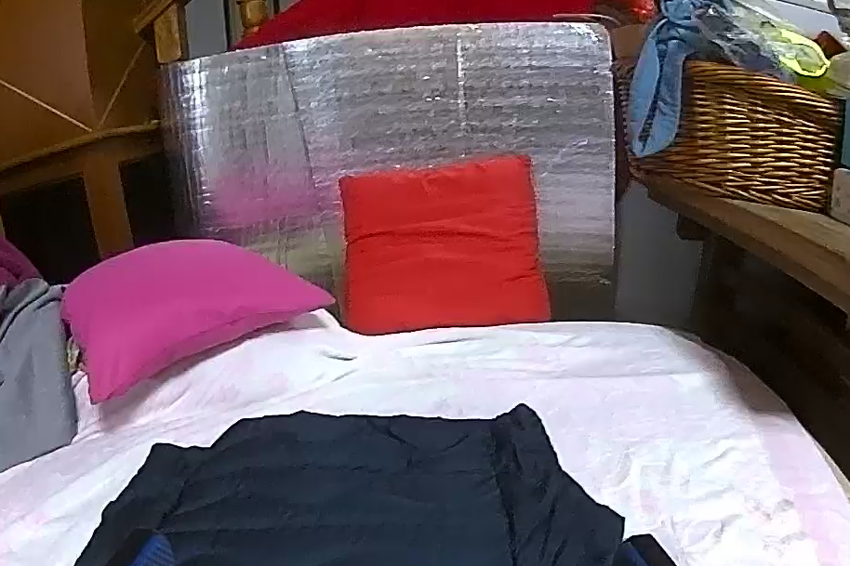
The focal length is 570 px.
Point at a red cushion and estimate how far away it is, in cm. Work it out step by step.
Location: (444, 247)
Edge pixels: (344, 252), (538, 237)
Size in the image = √((538 - 344)² + (252 - 237)²) = 195 px
Actual size ≈ 39.6 cm
Distance from the camera = focal length × actual size / size in the image = 570 × 39.6 / 195 = 115.8 cm
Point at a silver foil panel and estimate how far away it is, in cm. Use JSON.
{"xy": [378, 126], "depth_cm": 112.7}
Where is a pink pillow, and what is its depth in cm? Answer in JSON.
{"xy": [183, 303], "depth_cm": 81.0}
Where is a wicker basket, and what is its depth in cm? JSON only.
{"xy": [732, 136], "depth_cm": 69.6}
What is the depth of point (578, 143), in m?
1.120
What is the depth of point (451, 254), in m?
1.078
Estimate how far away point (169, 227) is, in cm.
128.3
